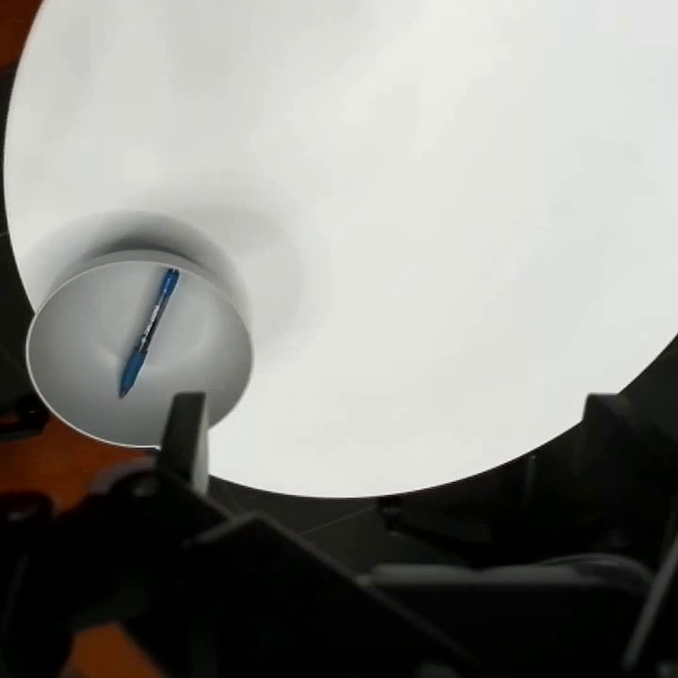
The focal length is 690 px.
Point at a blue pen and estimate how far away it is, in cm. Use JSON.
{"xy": [146, 337], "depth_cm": 58.0}
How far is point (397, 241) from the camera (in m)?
0.564
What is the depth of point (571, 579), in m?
0.097
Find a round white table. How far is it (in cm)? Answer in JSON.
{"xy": [453, 236], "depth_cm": 56.7}
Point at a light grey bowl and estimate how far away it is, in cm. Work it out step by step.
Location: (77, 367)
Opposite edges: (35, 389), (237, 308)
Size in pixels = √((237 - 35)² + (389 - 308)²) = 218 px
Physical size ≈ 16.8 cm
Depth = focal length × physical size / size in pixels = 690 × 16.8 / 218 = 53.2 cm
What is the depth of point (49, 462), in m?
1.521
